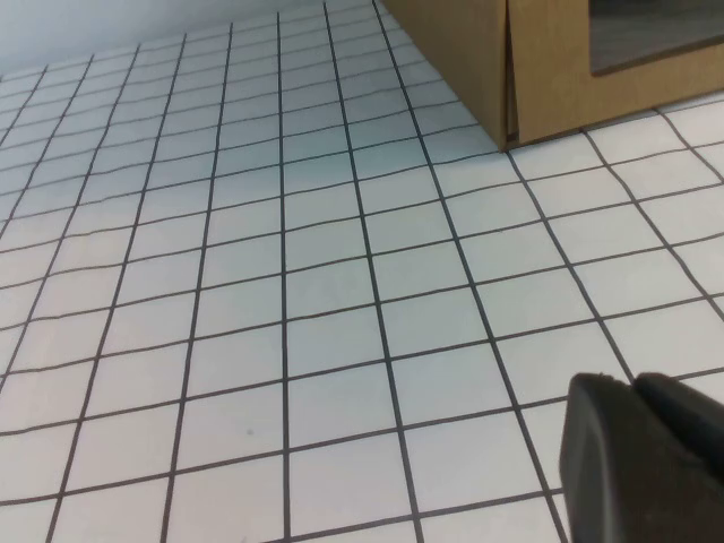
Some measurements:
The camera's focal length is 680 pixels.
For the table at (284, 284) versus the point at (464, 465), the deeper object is the table at (284, 284).
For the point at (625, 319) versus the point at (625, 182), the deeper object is the point at (625, 182).
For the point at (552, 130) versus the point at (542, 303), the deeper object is the point at (552, 130).
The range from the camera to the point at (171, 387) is 30 cm.
